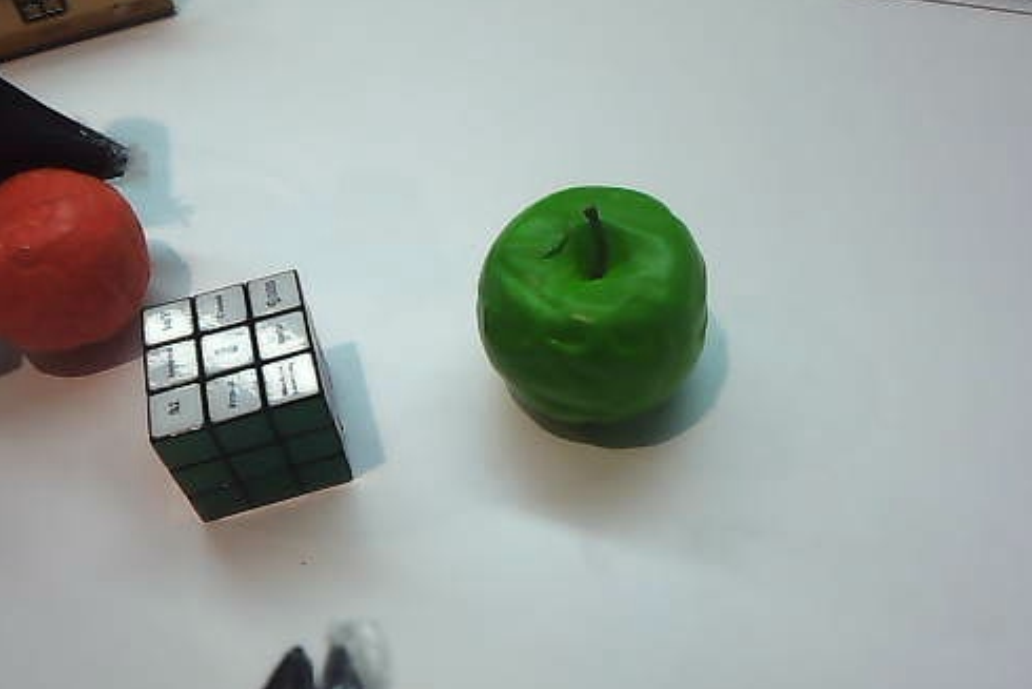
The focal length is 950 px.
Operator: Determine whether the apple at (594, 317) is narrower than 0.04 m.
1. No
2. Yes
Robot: 1
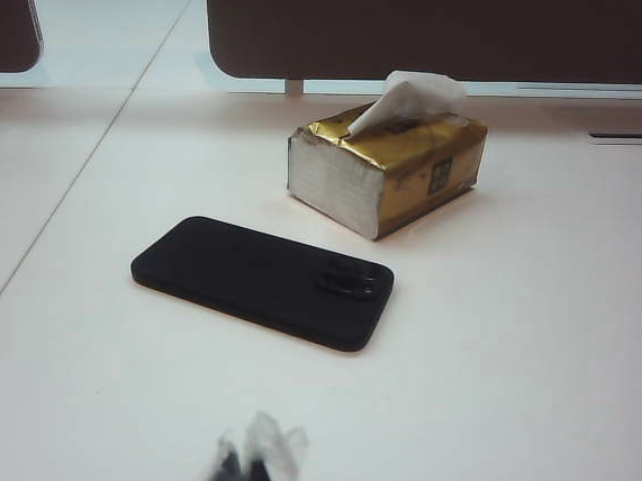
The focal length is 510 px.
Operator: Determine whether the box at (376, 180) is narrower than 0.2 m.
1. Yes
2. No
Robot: 1
